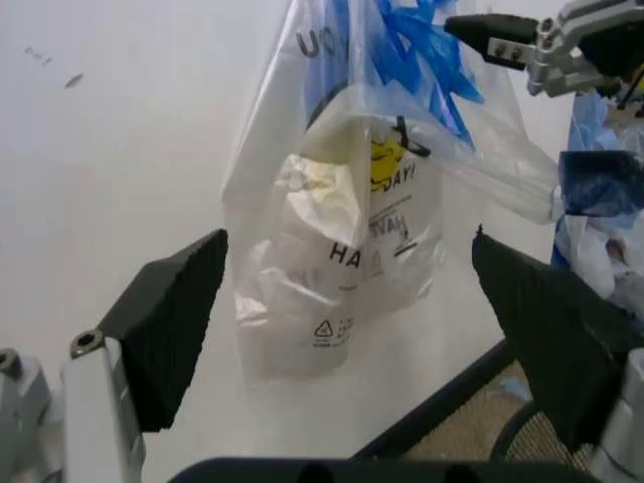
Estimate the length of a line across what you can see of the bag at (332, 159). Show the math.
Real size ≈ 31.6 cm
Edges: (269, 66), (424, 294)
Apparent size = √((424 - 269)² + (294 - 66)²) = 276 px
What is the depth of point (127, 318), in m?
0.079
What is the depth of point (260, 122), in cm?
29.2
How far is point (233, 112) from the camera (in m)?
0.287
